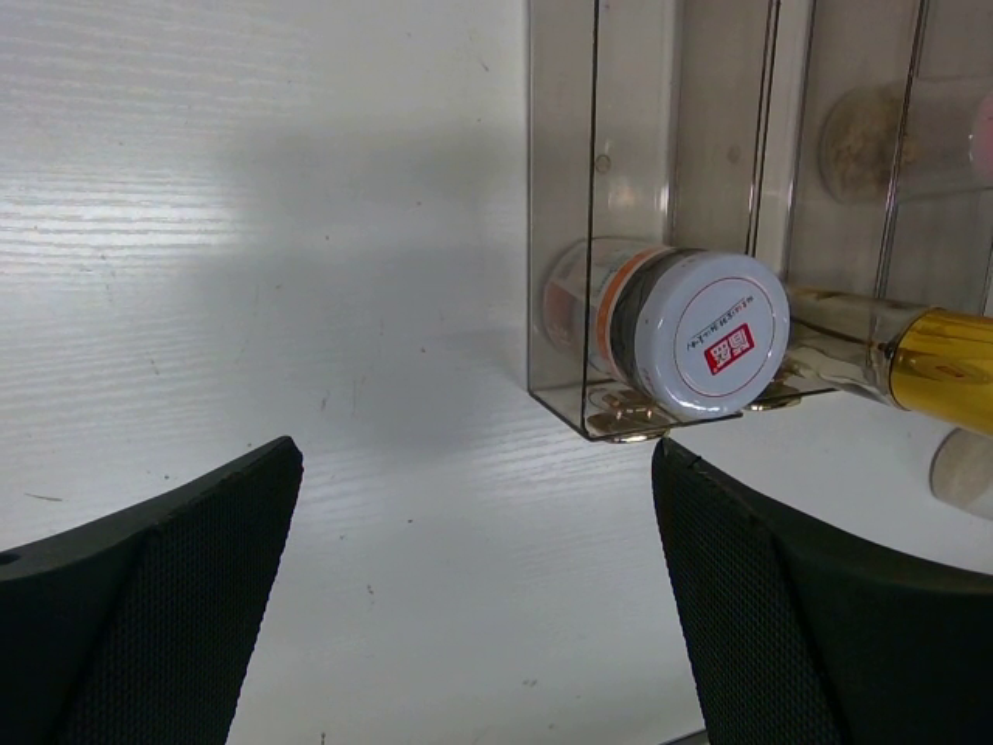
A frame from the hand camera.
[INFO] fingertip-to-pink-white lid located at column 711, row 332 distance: 11.2 centimeters
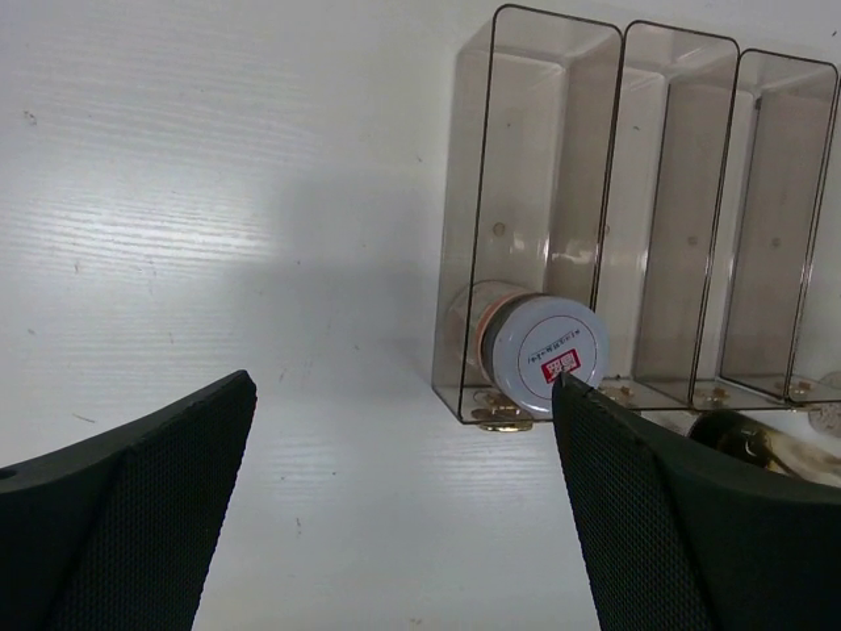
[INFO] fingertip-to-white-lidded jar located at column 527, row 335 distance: 12.3 centimeters
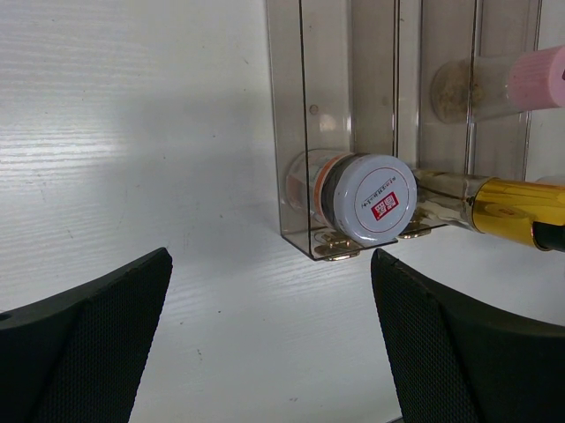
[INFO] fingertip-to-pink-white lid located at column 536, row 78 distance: 26.3 centimeters
